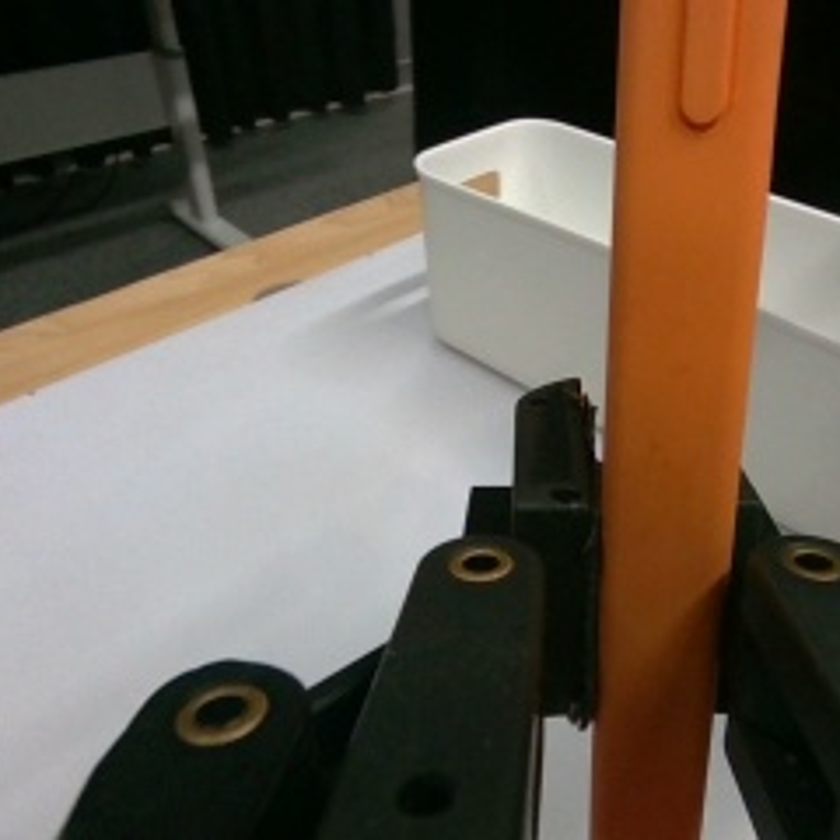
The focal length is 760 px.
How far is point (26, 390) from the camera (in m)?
0.382
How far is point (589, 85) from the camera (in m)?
1.153
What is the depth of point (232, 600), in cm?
26.9
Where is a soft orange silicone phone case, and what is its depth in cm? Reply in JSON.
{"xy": [698, 43], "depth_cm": 6.3}
